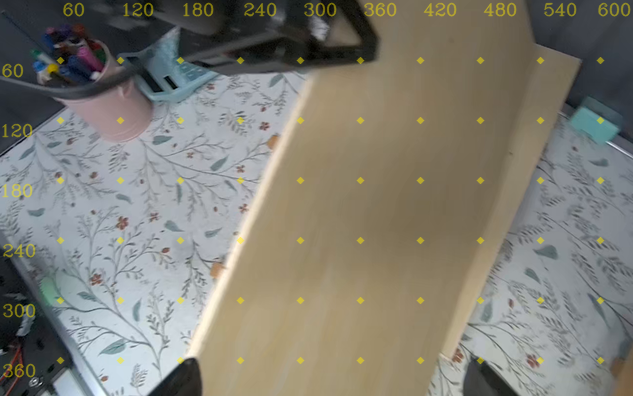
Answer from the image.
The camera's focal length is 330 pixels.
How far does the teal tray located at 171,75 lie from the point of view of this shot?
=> Roughly 57.4 centimeters.
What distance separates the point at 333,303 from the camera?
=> Estimated at 22.2 centimeters.
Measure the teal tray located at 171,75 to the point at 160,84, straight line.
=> About 2.4 centimeters.
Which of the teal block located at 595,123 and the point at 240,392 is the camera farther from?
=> That would be the teal block located at 595,123.
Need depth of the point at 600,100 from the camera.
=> It's 48.0 centimeters away.
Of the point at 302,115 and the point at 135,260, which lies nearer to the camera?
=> The point at 302,115.
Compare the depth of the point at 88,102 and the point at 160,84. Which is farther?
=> That's the point at 160,84.
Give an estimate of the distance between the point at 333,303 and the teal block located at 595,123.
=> Somewhere around 49.5 centimeters.
